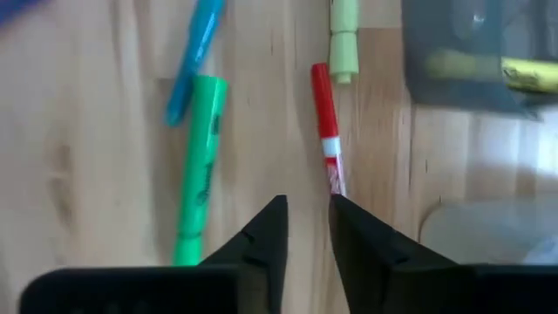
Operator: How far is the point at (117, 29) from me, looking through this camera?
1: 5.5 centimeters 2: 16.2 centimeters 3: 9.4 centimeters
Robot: 2
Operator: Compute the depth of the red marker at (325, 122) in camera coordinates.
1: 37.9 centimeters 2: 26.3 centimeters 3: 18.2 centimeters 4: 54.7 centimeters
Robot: 3
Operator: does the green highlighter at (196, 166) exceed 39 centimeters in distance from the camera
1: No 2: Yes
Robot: 1
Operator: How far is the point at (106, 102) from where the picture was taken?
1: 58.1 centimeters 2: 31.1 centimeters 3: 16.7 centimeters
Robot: 3
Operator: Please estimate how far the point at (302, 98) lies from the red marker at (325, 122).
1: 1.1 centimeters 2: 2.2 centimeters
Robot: 2
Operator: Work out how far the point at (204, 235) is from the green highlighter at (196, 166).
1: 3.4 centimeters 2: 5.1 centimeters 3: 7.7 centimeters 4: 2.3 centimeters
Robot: 2
